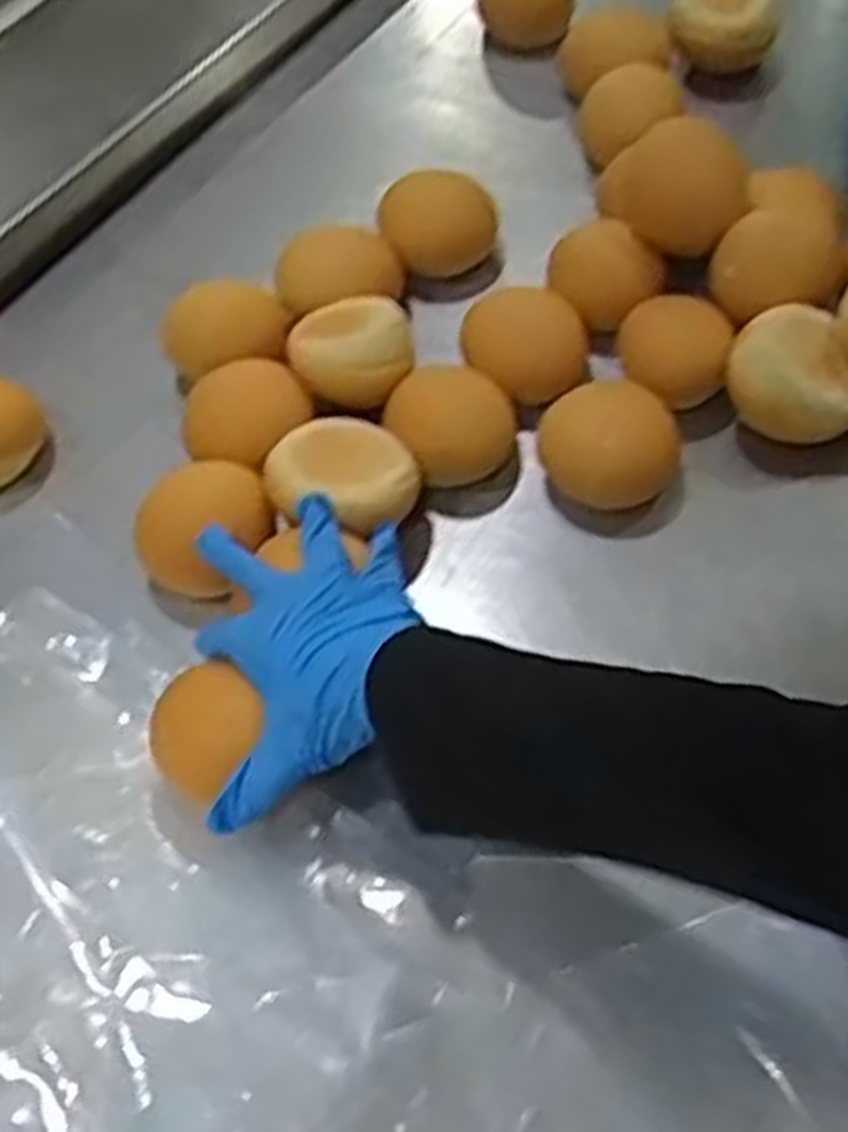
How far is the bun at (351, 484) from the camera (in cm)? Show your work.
Opposite edges: (262, 476), (421, 476)
Actual span ~ 9.2 cm
Apparent span = 421 - 262 = 159 px
Focal length ~ 1180 px
Distance = focal length * actual span / apparent span = 1180 * 9.2 / 159 = 68.3 cm
